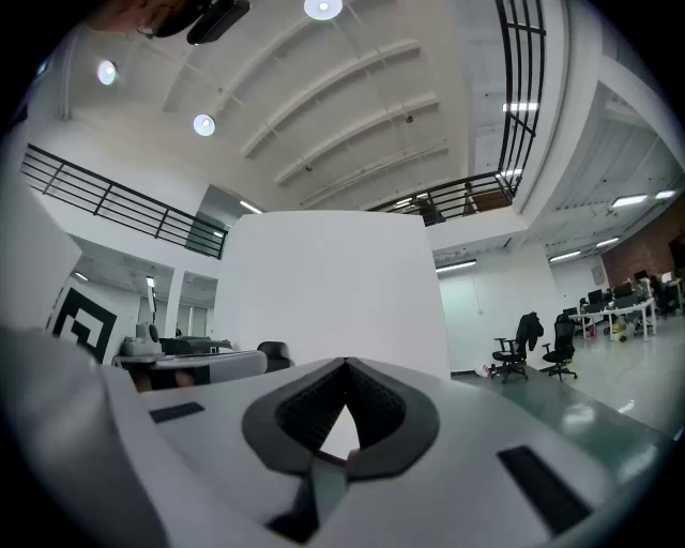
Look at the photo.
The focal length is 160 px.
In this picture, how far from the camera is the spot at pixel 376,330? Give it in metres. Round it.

1.07 m

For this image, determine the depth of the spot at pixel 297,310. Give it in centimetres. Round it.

149 cm

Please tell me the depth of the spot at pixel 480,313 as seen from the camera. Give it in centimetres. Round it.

283 cm

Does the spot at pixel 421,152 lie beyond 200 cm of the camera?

yes

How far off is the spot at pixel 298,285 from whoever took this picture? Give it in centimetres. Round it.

157 cm

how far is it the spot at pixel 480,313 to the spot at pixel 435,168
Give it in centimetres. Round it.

478 cm

